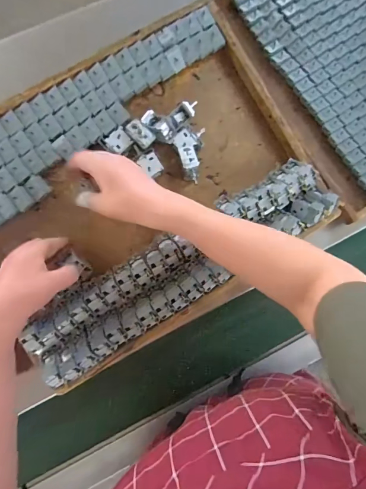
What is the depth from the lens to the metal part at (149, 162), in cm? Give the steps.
Opposite edges: (142, 154), (156, 178)
Actual span across the view ≈ 4.2 cm
Span in the image = √((156 - 142)² + (178 - 154)²) = 28 px
Focal length ≈ 340 px
Distance = focal length × actual span / span in the image = 340 × 4.2 / 28 = 51.0 cm
